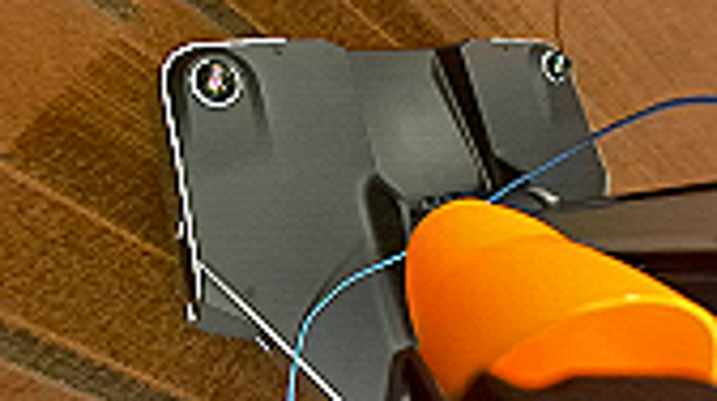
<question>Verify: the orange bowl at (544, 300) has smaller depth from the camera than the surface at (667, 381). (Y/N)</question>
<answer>N.</answer>
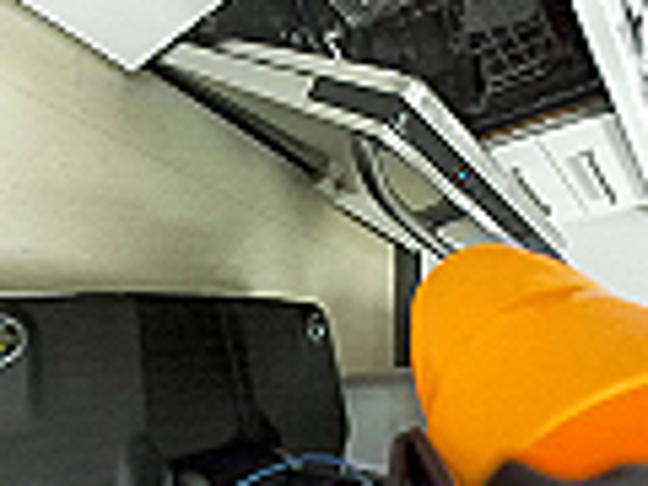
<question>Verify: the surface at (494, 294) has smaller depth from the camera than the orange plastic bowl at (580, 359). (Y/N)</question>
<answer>N.</answer>
